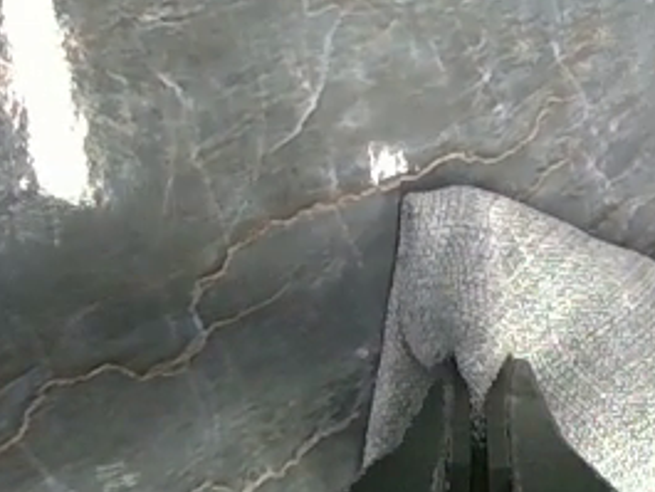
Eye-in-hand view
Q: which is nearer, the point at x=339, y=117 or the point at x=411, y=488
A: point at x=411, y=488
Q: Say the depth of the point at x=574, y=473. Measure in centimetres. No need to be exact. Number only.
A: 10
Q: What is the distance between the camera and the point at x=8, y=364? Measure in centimetres. No need to be exact. Number only.
A: 12
Q: distance camera the point at x=334, y=55
Measure in centimetres. No need to be exact. Number only.
A: 14
Q: Checking: how far is the point at x=268, y=238 from my camera right now? Measure in centimetres. No need to be exact. Number only.
A: 14
